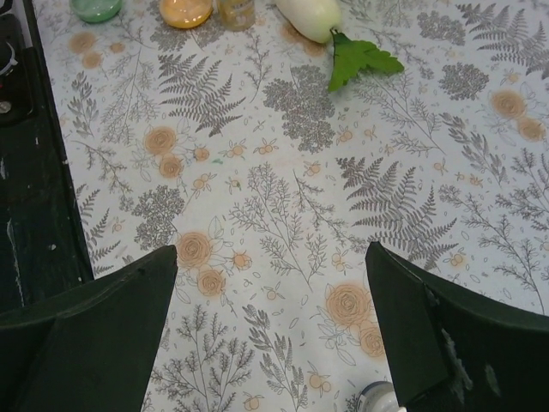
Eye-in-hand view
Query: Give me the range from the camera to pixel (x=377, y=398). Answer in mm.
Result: It's 255 mm away.
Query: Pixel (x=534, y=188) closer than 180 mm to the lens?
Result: No
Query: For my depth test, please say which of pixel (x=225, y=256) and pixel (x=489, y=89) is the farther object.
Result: Pixel (x=489, y=89) is further.
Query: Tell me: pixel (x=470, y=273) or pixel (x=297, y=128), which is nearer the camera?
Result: It's pixel (x=470, y=273).
